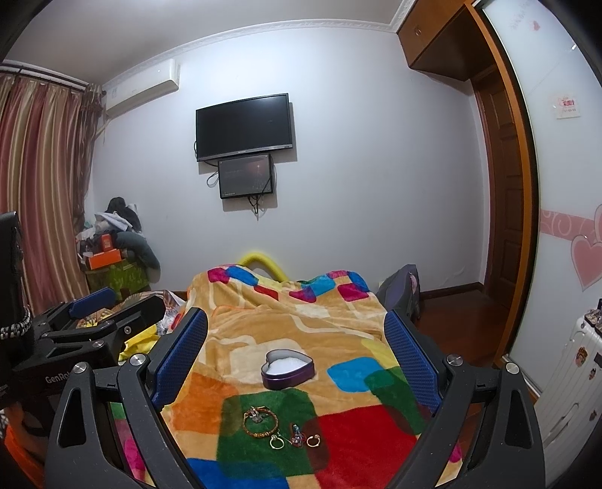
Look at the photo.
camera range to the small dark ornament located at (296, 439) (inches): 10
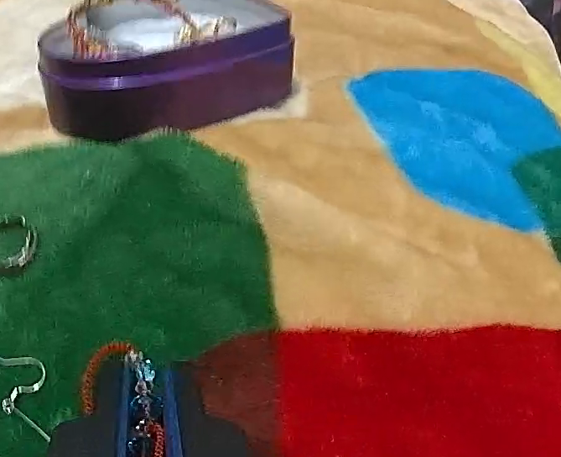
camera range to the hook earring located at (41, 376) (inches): 5
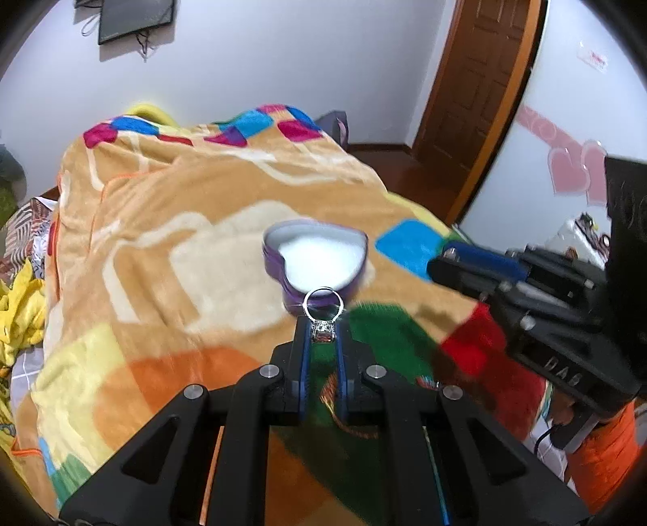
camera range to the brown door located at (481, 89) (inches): 47
